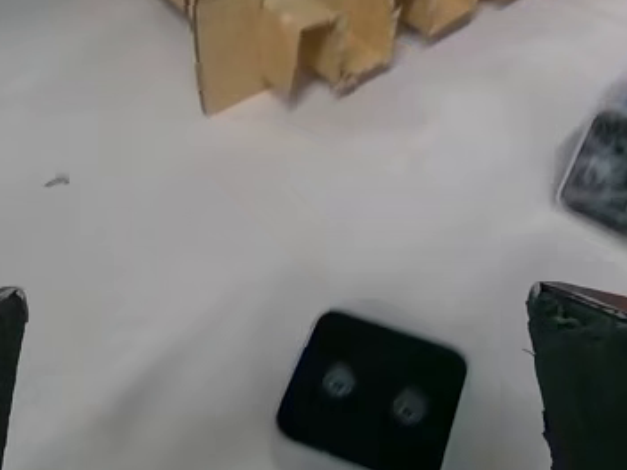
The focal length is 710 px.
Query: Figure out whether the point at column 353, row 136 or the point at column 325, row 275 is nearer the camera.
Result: point at column 325, row 275
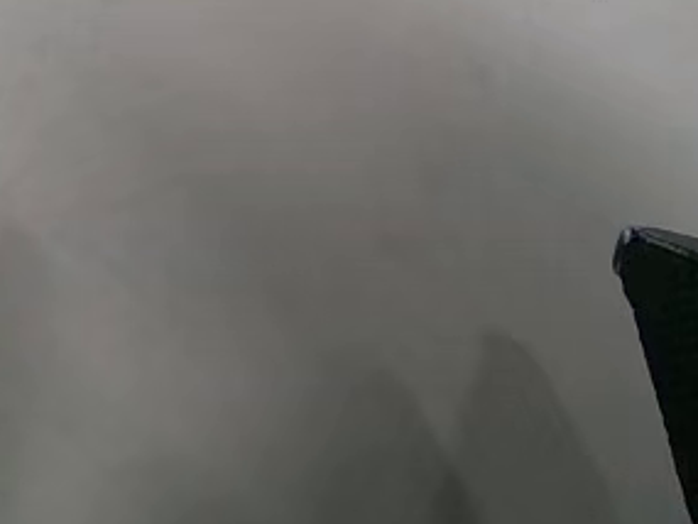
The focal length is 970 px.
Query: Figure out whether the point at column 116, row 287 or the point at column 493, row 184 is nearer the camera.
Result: point at column 116, row 287
